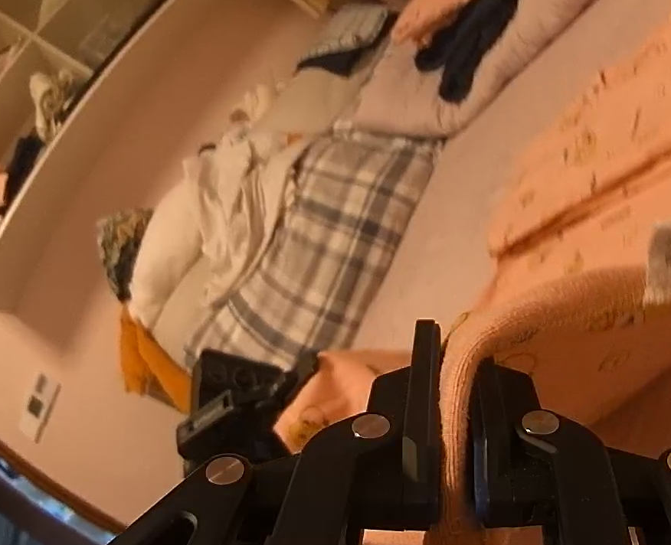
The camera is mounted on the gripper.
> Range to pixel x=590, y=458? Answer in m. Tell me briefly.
Estimated at 0.064 m.
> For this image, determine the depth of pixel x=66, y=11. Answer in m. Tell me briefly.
I'd estimate 1.150 m.
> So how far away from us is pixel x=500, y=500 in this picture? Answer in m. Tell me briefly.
About 0.065 m.
